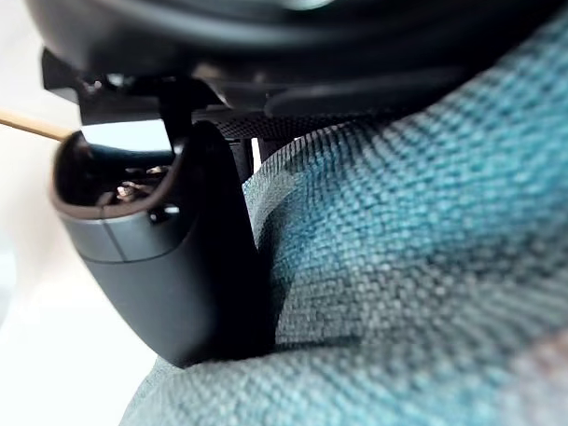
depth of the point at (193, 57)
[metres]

0.049 metres

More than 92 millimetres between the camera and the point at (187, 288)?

no

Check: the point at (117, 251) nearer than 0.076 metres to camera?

yes

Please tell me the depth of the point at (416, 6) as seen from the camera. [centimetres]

4.0 centimetres

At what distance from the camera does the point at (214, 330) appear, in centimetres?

6.7 centimetres

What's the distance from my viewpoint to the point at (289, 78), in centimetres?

5.4 centimetres

